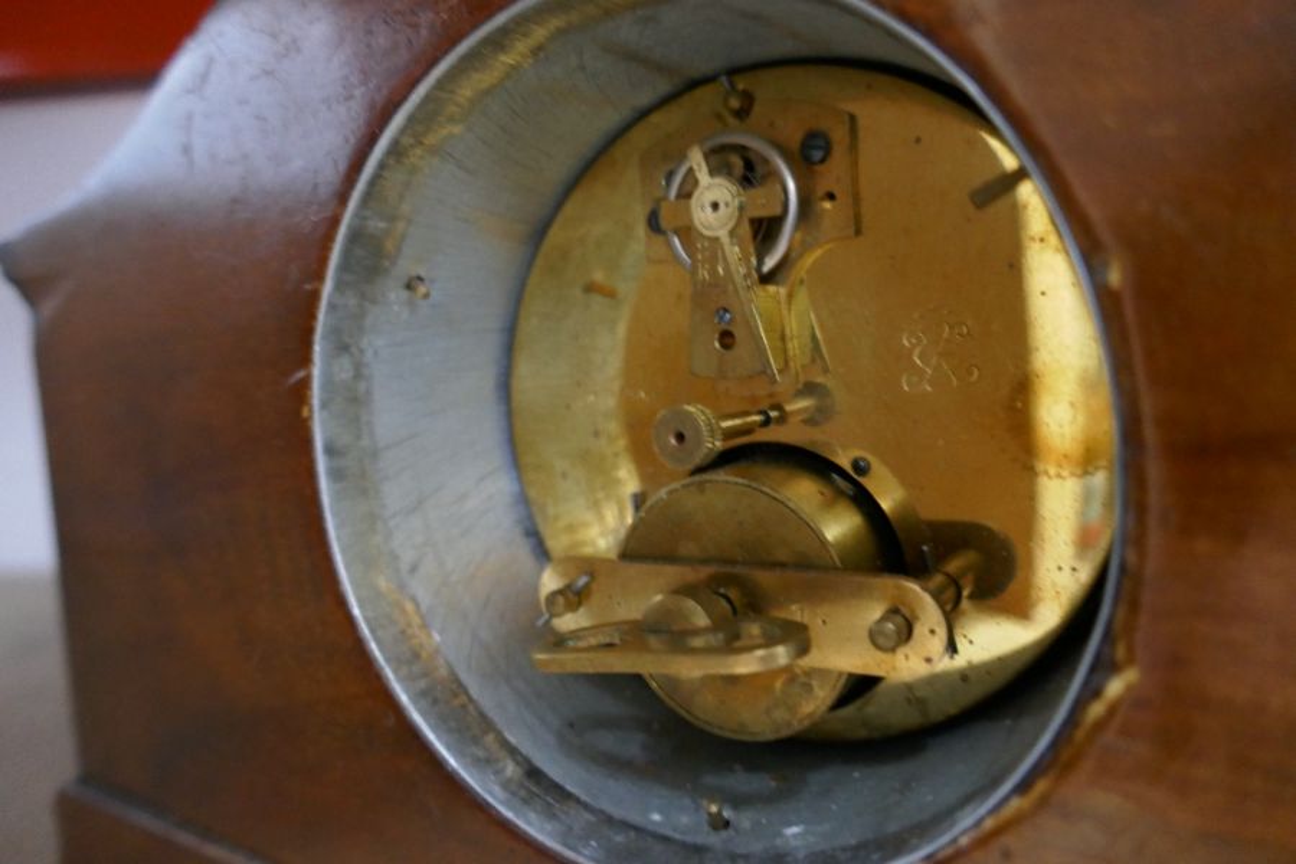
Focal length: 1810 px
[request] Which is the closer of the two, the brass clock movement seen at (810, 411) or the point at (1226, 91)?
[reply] The point at (1226, 91) is closer to the camera.
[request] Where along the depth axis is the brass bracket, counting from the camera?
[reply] Close to 19.9 cm.
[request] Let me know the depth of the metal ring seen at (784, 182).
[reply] The depth is 21.5 cm.
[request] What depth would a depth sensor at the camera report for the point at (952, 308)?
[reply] Roughly 21.1 cm.
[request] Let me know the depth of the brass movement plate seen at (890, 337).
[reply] 21.5 cm, roughly.
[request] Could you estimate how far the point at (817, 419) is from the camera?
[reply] 22.0 cm from the camera.
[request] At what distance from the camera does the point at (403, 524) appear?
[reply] Its depth is about 22.8 cm.
